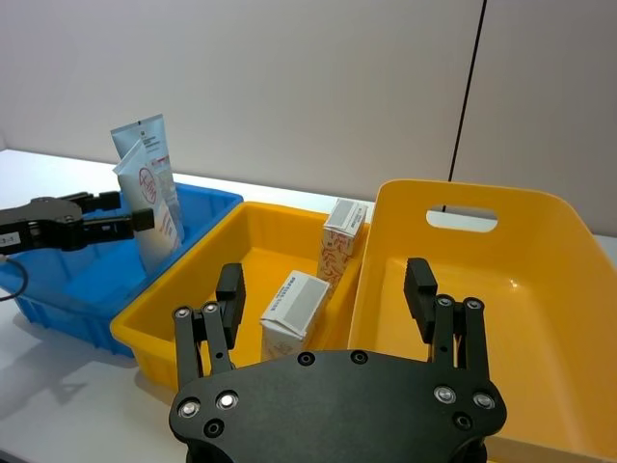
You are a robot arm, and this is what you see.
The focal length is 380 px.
What's the distance from my viewpoint to point x=233, y=430?
Options: 0.10m | 0.06m
-> 0.10m
I need to know: is point x=336, y=13 over 0.8m from the camera?
Options: Yes | No
-> No
I want to know how far point x=291, y=173 is from the camera.
Options: 0.65m | 0.44m
-> 0.65m
What distance is point x=249, y=309 from the camera at?
Options: 0.05m | 0.21m | 0.42m | 0.11m
-> 0.42m
please estimate depth for point x=142, y=400
Options: 0.07m | 0.03m | 0.33m | 0.15m
-> 0.33m
depth check: point x=210, y=204 beyond point x=593, y=448?
Options: Yes | No
-> Yes
Point x=336, y=13 and point x=210, y=204: distance?
Options: 0.30m | 0.04m | 0.08m | 0.16m
-> 0.30m
